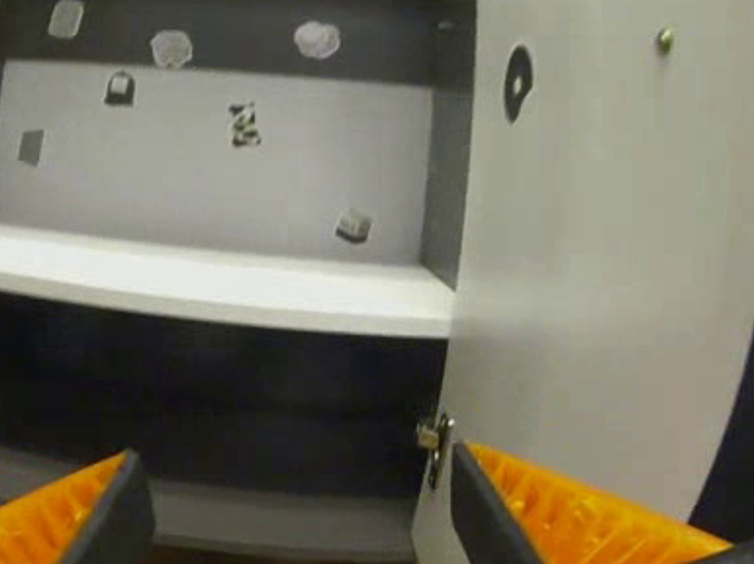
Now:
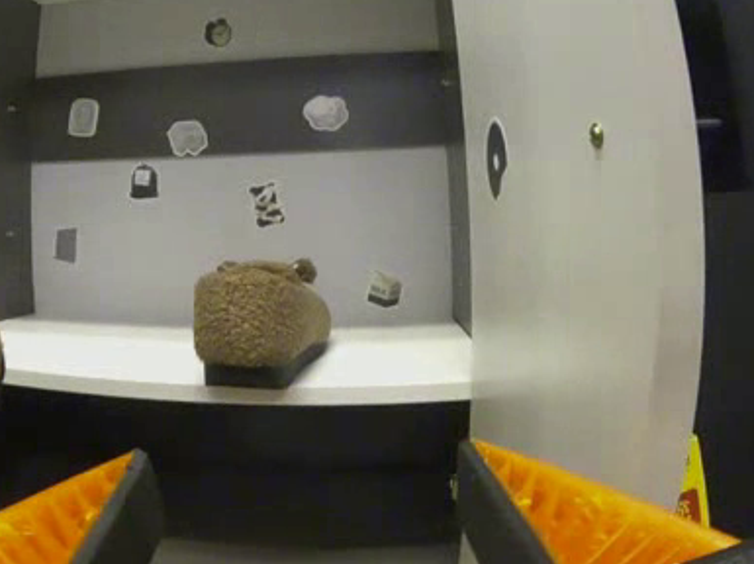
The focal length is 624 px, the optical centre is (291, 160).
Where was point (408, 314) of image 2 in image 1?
[375, 252]
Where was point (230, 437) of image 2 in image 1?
[177, 359]
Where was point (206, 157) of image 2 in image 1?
[188, 70]
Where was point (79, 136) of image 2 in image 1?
[59, 36]
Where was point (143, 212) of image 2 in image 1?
[116, 120]
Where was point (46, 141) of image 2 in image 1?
[24, 39]
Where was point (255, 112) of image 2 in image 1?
[245, 31]
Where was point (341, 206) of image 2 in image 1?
[320, 135]
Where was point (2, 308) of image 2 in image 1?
out of view
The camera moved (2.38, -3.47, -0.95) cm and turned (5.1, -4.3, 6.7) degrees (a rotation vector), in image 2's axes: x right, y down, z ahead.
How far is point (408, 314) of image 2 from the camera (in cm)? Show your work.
In image 1: (375, 252)
Lens distortion: too large to triangulate
Depth ≈ 71.0 cm
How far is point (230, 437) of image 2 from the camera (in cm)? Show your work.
In image 1: (177, 359)
Lens distortion: too large to triangulate
Depth ≈ 70.4 cm
